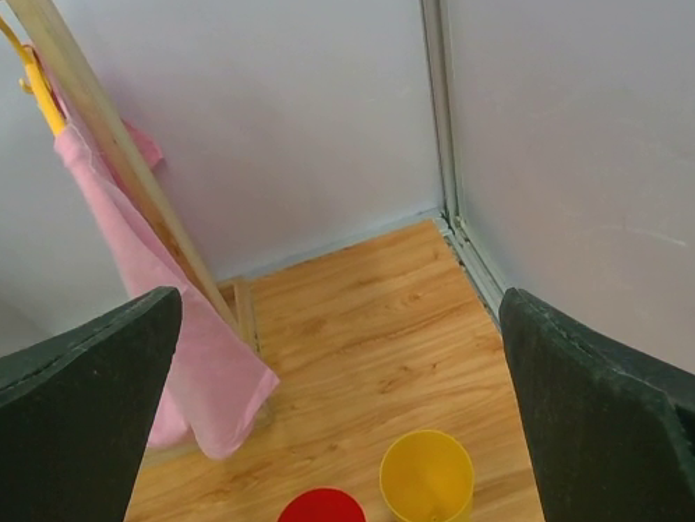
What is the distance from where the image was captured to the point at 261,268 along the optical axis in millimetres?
949

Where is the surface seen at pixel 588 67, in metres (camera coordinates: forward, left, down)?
(0.435, -0.200, -0.161)

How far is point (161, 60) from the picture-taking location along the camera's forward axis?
685 mm

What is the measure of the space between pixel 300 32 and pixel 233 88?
4.66 inches

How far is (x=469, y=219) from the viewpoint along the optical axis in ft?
3.064

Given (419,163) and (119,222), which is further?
(419,163)

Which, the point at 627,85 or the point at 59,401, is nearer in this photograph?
the point at 59,401

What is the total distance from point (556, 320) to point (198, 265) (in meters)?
0.600

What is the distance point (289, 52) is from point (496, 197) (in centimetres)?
35.0

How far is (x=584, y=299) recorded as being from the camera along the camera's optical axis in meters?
0.598

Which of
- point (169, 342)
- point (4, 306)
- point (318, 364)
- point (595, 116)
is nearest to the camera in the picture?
point (169, 342)

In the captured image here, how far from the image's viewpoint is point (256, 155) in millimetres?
811

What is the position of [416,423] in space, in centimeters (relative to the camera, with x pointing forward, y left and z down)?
(69.6, -8.8, 20.5)

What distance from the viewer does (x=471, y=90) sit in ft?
2.335

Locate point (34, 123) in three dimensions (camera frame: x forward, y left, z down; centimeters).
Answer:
(69.7, 40.4, -17.8)

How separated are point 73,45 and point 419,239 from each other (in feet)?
1.940

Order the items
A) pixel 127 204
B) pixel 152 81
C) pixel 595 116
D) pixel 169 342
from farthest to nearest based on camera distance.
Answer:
pixel 152 81, pixel 595 116, pixel 127 204, pixel 169 342

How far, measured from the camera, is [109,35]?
65.0 centimetres

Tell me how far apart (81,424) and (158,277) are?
32.4 cm

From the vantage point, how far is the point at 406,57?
76.2cm

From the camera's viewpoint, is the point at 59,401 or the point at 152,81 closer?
the point at 59,401

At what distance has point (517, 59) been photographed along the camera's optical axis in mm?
556

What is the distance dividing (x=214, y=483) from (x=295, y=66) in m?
0.555
